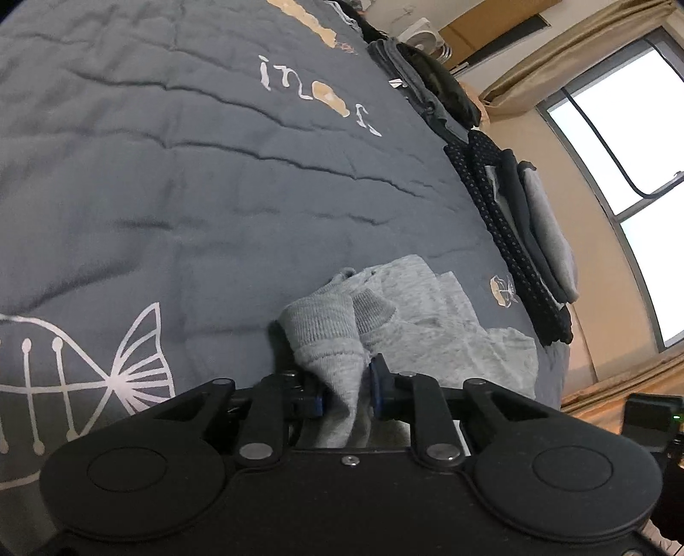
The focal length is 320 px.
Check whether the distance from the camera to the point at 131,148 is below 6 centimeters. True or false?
false
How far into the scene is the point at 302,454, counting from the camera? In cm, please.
6
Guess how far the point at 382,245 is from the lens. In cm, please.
24
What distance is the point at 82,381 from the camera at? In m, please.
0.07
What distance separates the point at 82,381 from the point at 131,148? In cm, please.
10
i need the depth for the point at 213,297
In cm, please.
12
